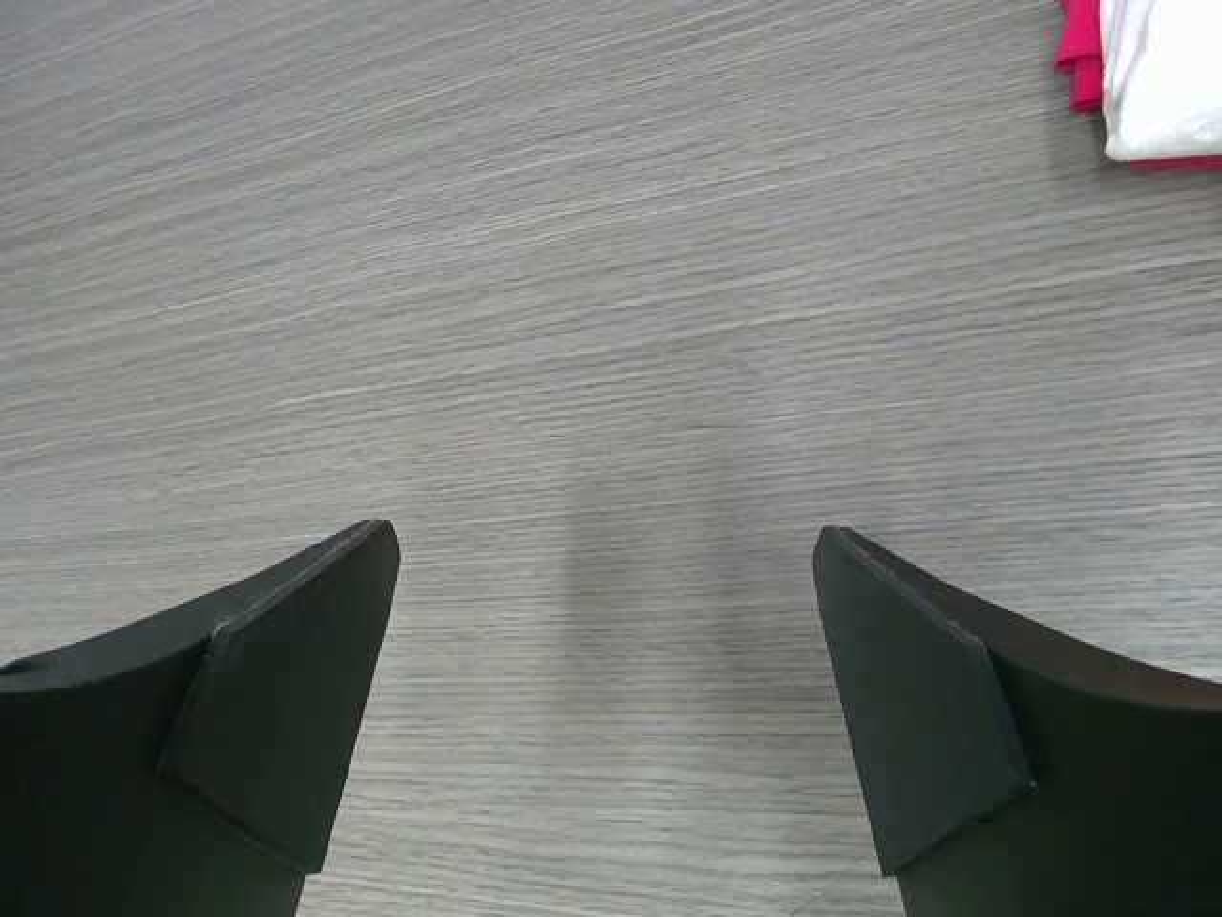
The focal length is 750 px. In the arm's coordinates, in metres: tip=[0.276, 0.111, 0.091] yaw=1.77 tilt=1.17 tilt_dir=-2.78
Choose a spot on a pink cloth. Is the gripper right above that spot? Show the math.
Pink cloth: pixel (1079, 56)
Spot straight below the gripper: (695, 584)
Offset right in the image ≈ 0.116 m
Offset up in the image ≈ 0.142 m
Image right, in the arm's axes = (cos(yaw), sin(yaw)) = (cos(1.77), sin(1.77)) = (-0.198, 0.980)
Image up, in the arm's axes = (-sin(yaw), cos(yaw)) = (-0.980, -0.198)
Move = offset right × image right + offset up × image up = 0.116 × (-0.198, 0.980) + 0.142 × (-0.980, -0.198) = (-0.162, 0.086) m
Target = tip + move = (0.276, 0.111) + (-0.162, 0.086) = (0.114, 0.197) m
Distance to move = √((-0.162)² + 0.086²) = 0.183 m
Lined up (within 0.02 m)? 0.183 ≥ 0.02, so no
